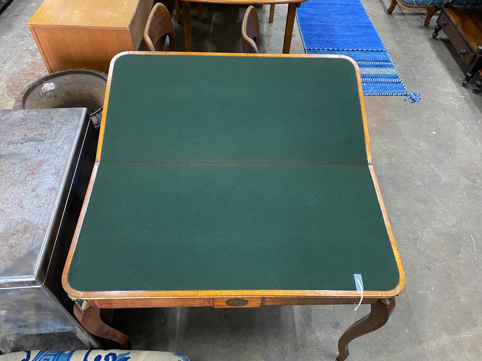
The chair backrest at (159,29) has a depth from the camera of 1.99 metres.
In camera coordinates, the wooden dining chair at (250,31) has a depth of 1.96 metres.
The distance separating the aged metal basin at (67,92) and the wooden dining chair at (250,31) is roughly 0.94 metres.
